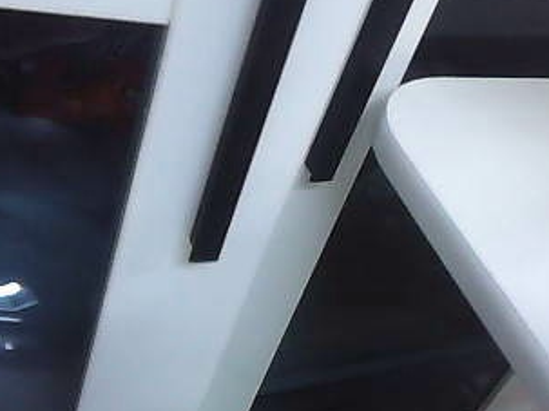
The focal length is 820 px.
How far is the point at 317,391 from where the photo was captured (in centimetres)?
60.1

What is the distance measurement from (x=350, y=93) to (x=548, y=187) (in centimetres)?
9.3

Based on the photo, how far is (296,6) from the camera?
11.93 inches

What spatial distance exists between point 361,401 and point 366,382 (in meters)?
0.026

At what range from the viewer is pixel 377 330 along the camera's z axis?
56.8 cm

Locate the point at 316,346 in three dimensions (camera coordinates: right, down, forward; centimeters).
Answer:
(2.8, 9.3, 55.0)

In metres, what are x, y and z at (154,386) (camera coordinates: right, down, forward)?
(-0.064, 0.096, 0.443)

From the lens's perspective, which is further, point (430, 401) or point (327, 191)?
point (430, 401)

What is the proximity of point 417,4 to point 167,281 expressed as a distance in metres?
0.171

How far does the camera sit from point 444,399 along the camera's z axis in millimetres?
692

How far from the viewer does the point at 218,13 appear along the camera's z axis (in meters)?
0.310

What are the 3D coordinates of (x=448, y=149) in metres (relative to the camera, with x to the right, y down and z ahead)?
(0.073, -0.023, 0.342)

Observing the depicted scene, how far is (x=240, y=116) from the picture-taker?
13.18 inches

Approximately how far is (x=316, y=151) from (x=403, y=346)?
256 mm

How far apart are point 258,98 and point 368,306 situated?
24.5 centimetres

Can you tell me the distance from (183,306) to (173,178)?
3.40 inches

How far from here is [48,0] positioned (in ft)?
0.848

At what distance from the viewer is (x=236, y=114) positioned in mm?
334

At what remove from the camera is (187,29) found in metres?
0.308
